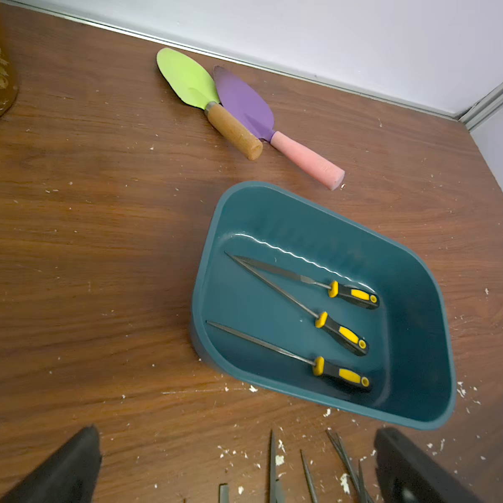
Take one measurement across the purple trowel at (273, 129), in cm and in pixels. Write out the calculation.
Actual span ≈ 21.0 cm
Edge pixels: (213, 75), (336, 186)
Apparent span = √((336 − 213)² + (186 − 75)²) = 166 px
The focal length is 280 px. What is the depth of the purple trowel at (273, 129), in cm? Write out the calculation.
Depth = focal length × actual span ÷ apparent span = 280 × 21.0 ÷ 166 = 35.4 cm
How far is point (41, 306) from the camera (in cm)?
22.1
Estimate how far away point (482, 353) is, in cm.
38.8
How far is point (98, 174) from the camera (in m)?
0.278
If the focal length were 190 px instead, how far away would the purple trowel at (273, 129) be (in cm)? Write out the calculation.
Depth = focal length × actual span ÷ apparent span = 190 × 21.0 ÷ 166 = 24.0 cm
